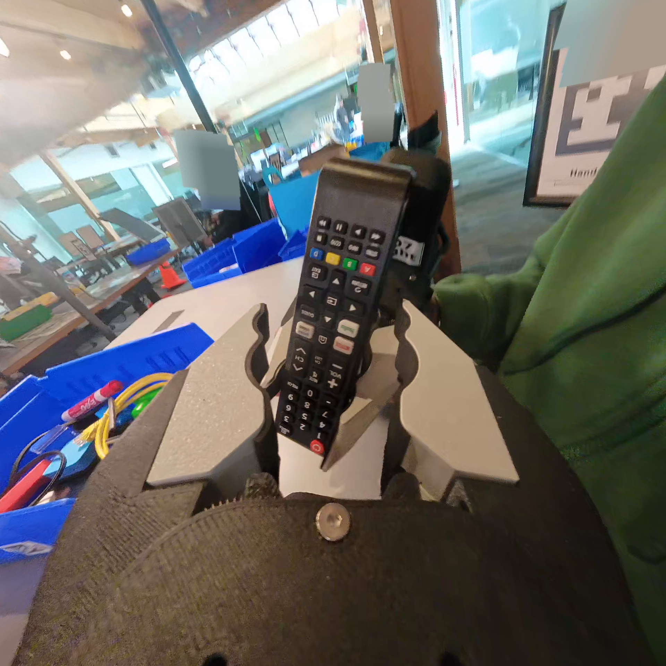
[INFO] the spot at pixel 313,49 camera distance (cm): 475.9
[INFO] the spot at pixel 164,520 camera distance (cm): 5.4
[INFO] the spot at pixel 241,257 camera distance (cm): 76.4
